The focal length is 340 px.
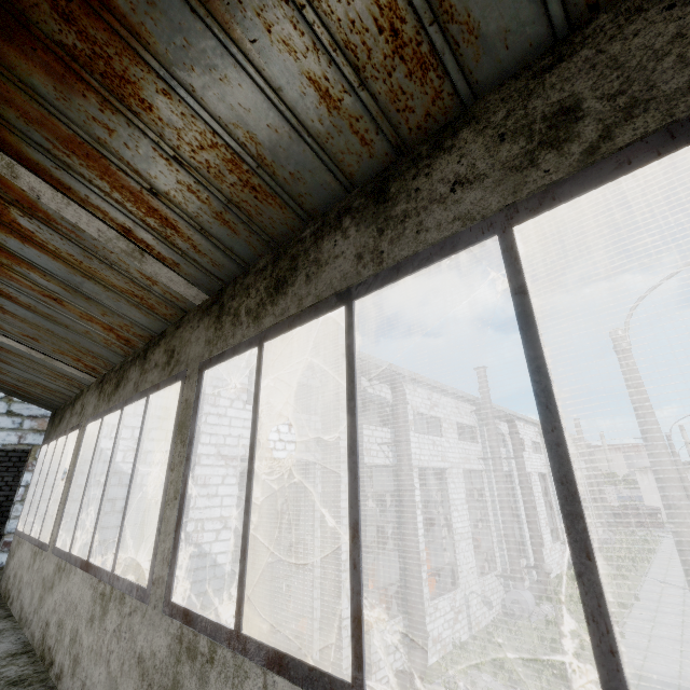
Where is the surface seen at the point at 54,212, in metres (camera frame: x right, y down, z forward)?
(-2.01, -0.91, 2.38)

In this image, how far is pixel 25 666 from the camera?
3125 mm

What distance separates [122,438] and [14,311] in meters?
4.78

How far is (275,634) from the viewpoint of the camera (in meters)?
11.5

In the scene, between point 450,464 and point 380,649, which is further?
point 450,464

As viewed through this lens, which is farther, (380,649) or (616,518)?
(616,518)

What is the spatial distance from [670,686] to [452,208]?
1821cm

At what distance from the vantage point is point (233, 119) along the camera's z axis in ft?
5.42

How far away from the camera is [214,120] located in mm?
1674

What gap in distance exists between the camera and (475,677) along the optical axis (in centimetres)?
1107

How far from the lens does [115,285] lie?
9.62ft

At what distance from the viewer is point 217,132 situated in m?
1.72

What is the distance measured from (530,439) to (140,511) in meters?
29.7

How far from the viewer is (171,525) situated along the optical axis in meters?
2.19

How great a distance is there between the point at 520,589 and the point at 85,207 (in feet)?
74.2

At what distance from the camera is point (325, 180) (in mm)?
1817

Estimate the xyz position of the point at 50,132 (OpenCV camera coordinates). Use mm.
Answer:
(-1616, -1167, 1891)

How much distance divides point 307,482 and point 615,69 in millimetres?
12883

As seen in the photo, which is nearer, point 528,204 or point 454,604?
point 528,204

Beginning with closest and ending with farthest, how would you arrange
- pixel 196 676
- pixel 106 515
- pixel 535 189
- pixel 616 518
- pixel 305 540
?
pixel 535 189 → pixel 196 676 → pixel 106 515 → pixel 305 540 → pixel 616 518

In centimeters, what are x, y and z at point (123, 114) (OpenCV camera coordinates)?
(-112, -116, 174)

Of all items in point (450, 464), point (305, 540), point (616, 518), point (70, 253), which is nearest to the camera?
point (70, 253)

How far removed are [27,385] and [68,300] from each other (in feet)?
12.2
